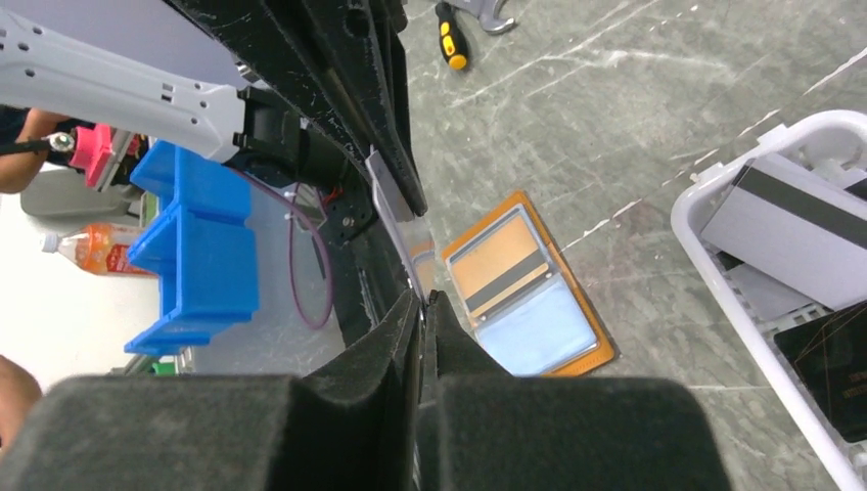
Determine if the black card is positioned left of the end effector. (yes/no)
no
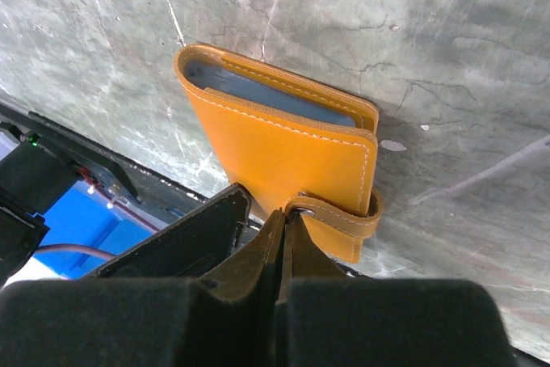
Determine if the strap is positioned left of the end effector. (yes/no)
no
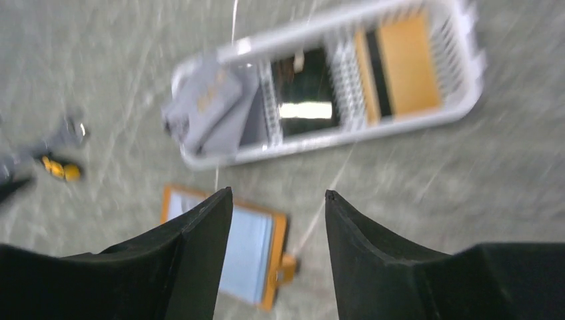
Determine if the black VIP card at (304, 93) is positioned left of the end effector. (yes/no)
no
